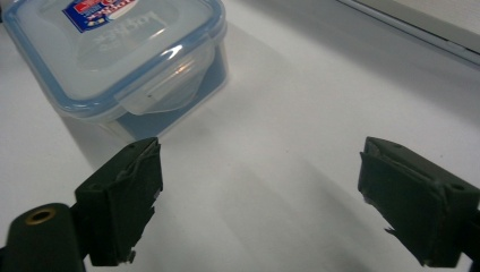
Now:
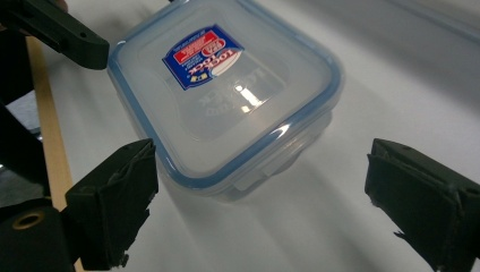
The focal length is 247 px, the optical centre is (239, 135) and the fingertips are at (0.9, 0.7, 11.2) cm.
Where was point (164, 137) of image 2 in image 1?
[57, 73]
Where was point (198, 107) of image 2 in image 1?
[92, 44]
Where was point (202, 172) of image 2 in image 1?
[91, 95]
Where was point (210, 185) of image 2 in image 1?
[93, 102]
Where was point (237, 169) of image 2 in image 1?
[124, 88]
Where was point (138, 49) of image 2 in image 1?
[39, 4]
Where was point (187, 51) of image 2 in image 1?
[87, 2]
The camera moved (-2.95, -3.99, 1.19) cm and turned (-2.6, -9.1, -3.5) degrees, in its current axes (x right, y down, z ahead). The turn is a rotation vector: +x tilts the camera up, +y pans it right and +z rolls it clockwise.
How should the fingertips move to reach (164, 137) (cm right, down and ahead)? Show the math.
In image 1: (57, 73)
Lens distortion: small
Without the rotation = (57, 73) rotated by (2.6, 9.1, 3.5) degrees = (114, 58)
Disparity in y = 58 − 137 = -79 px
Pixels from centre = 58 − 135 = -77 px
Depth = (focal length × move down − pixels from centre × move ahead) / disparity = (247 × (-3.99) − (-77) × 1.19) / (-79) = (-985.53 − (-91.63)) / (-79) = -893.9 / (-79) = 11.3 cm
Right of the camera = (x − centre x) × depth / focal length = (164 − 239) × 11.3 / 247 = -3.4 cm
Down from the camera = (y − centre y) × depth / focal length = (137 − 135) × 11.3 / 247 = 0.1 cm
From the fingertips = (right, down, depth) − fingertips = (-3.4, 0.1, 11.3) − (0.9, 0.7, 11.2) = (-4.3, -0.6, 0.1) cm
Between the fingers? maybe
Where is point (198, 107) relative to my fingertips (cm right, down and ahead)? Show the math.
In image 1: (92, 44)
Lens distortion: small
Without the rotation = (92, 44) rotated by (2.6, 9.1, 3.5) degrees = (144, 31)
Disparity in y = 31 − 107 = -76 px
Pixels from centre = 31 − 135 = -104 px
Depth = (focal length × move down − pixels from centre × move ahead) / disparity = (247 × (-3.99) − (-104) × 1.19) / (-76) = (-985.53 − (-123.76)) / (-76) = -861.77 / (-76) = 11.3 cm
Right of the camera = (x − centre x) × depth / focal length = (198 − 239) × 11.3 / 247 = -1.9 cm
Down from the camera = (y − centre y) × depth / focal length = (107 − 135) × 11.3 / 247 = -1.3 cm
From the fingertips = (right, down, depth) − fingertips = (-1.9, -1.3, 11.3) − (0.9, 0.7, 11.2) = (-2.8, -2.0, 0.1) cm
Between the fingers? no
